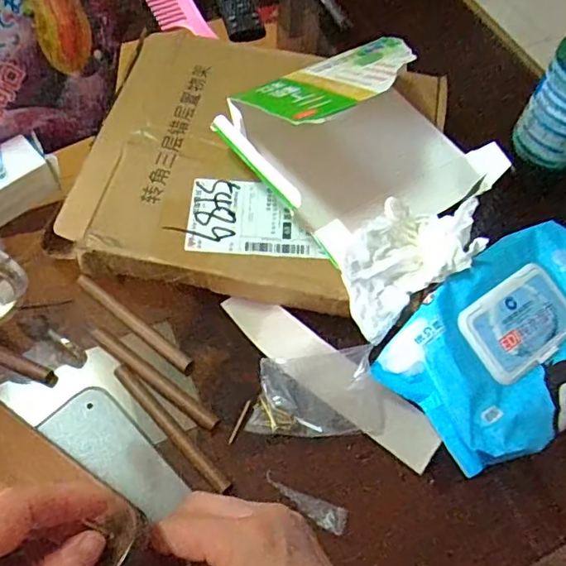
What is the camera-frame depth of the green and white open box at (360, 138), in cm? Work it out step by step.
Edge pixels: (211, 123), (509, 165)
True span across the line of sight ≈ 25.8 cm
Span in pixels = √((509 − 211)² + (165 − 123)²) = 301 px
Focal length ≈ 550 px
Distance from the camera = focal length × true span ÷ span in pixels = 550 × 25.8 ÷ 301 = 47.1 cm
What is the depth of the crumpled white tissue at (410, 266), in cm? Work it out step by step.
Edge pixels: (349, 309), (478, 200)
True span across the line of sight ≈ 13.2 cm
Span in pixels = √((478 − 349)² + (309 − 200)²) = 169 px
Distance from the camera = focal length × true span ÷ span in pixels = 550 × 13.2 ÷ 169 = 43.0 cm
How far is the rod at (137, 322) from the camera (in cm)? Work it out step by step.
Edge pixels: (78, 278), (191, 369)
True span across the line of sight ≈ 12.2 cm
Span in pixels = √((191 − 78)² + (369 − 278)²) = 145 px
Distance from the camera = focal length × true span ÷ span in pixels = 550 × 12.2 ÷ 145 = 46.3 cm
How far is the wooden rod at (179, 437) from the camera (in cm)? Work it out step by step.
Edge pixels: (117, 367), (227, 491)
True span across the line of sight ≈ 12.6 cm
Span in pixels = √((227 − 117)² + (491 − 367)²) = 166 px
Distance from the camera = focal length × true span ÷ span in pixels = 550 × 12.6 ÷ 166 = 41.7 cm
